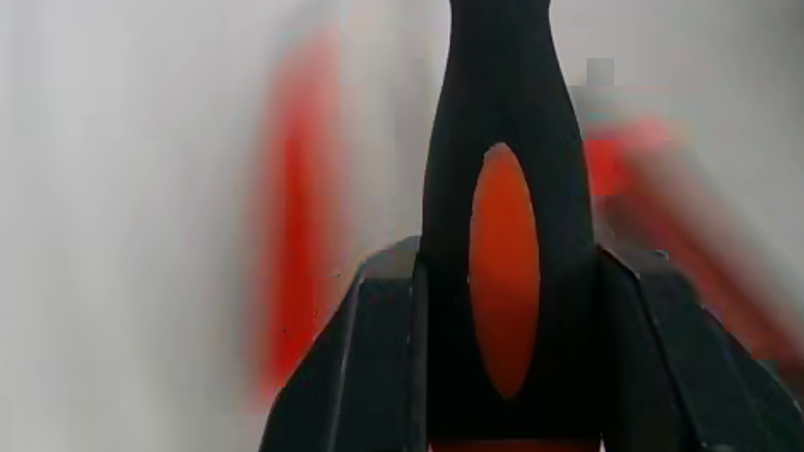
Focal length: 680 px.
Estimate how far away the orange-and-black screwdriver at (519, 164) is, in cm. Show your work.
Real size ≈ 1.9 cm
Edges: (429, 165), (585, 164)
Apparent size = √((585 − 429)² + (165 − 164)²) = 156 px
Depth = focal length × real size ÷ apparent size = 680 × 1.9 ÷ 156 = 8.3 cm
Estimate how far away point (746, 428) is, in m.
0.058
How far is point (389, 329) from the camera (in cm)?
6.8
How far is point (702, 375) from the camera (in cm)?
6.2
